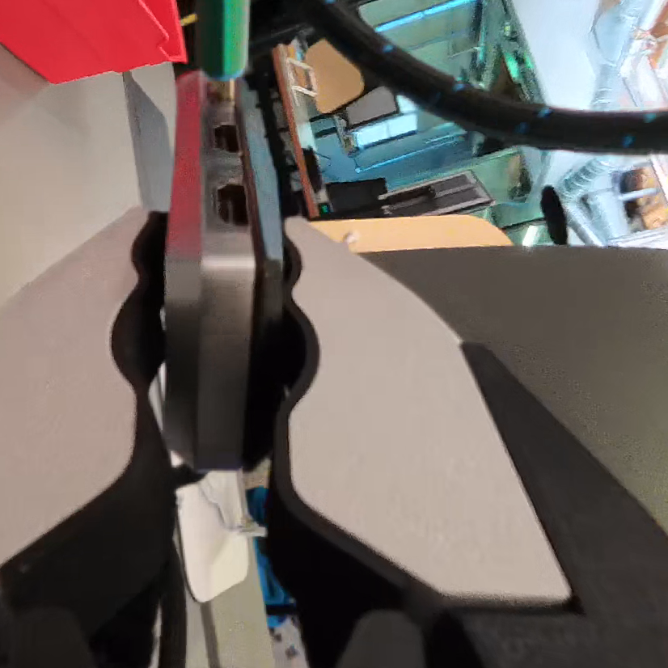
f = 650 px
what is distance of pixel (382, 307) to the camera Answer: The distance from the camera to pixel (382, 307) is 4.0 in.
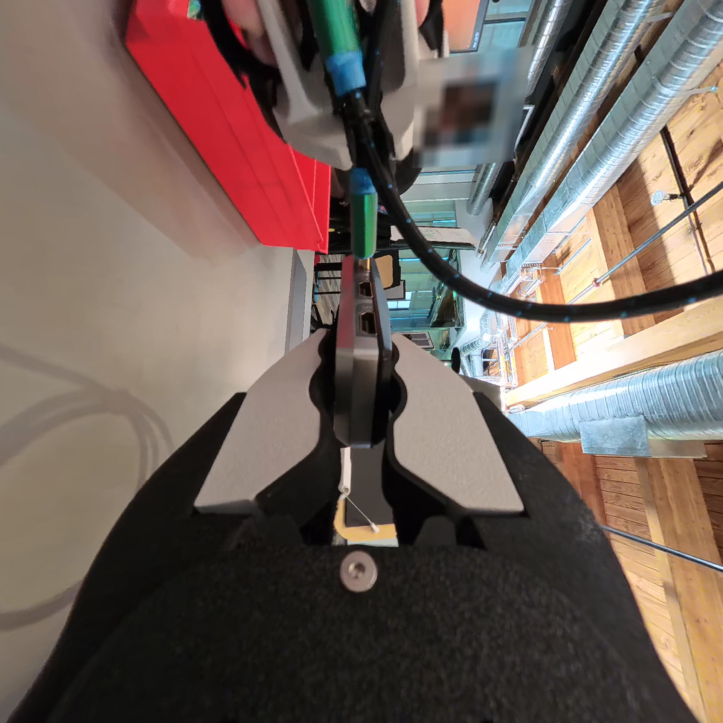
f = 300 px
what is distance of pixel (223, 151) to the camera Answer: The distance from the camera to pixel (223, 151) is 12.1 in.
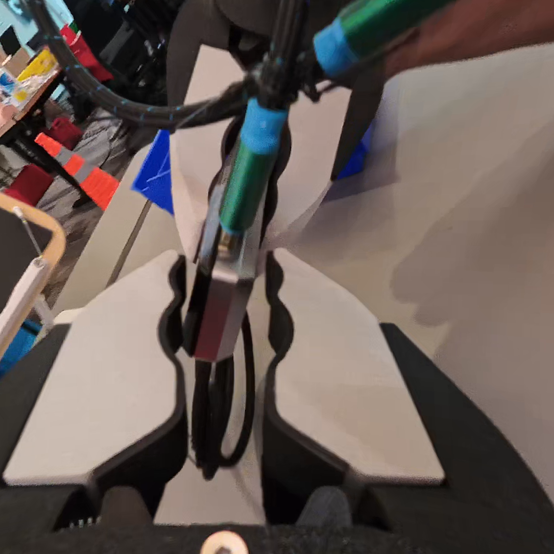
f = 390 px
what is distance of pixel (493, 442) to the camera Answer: The distance from the camera to pixel (493, 442) is 2.8 in.
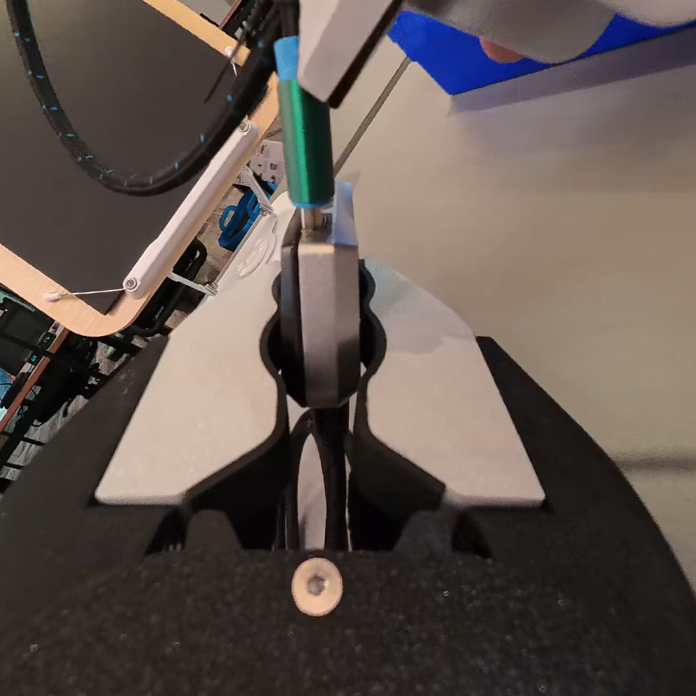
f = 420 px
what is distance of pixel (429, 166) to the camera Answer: The distance from the camera to pixel (429, 166) is 14.4 in.
